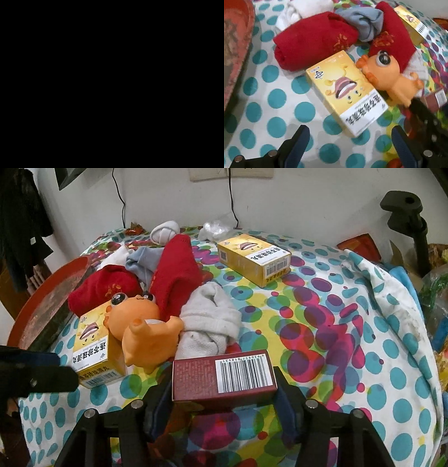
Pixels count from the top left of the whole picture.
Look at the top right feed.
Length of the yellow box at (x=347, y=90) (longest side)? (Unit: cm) 8.2cm
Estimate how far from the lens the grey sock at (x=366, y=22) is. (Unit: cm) 14.4cm
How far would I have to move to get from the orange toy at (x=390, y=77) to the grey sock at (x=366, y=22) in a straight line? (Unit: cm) 7.4cm
